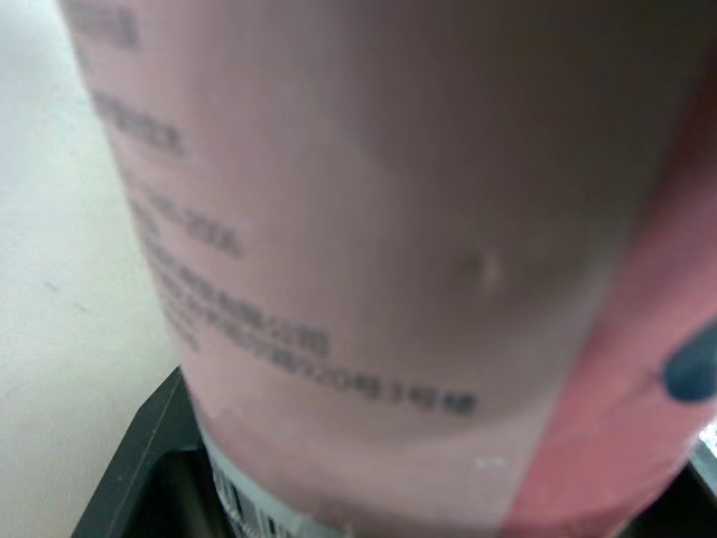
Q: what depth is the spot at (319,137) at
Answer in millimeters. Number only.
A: 49
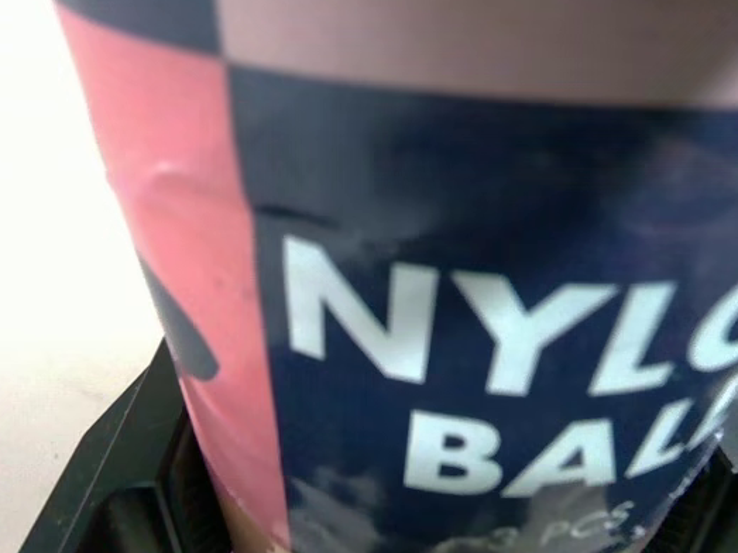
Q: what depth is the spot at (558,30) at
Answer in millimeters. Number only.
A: 33
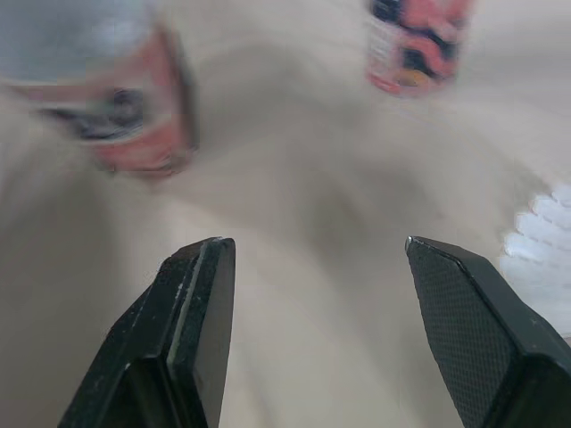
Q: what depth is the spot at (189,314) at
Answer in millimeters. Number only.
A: 62
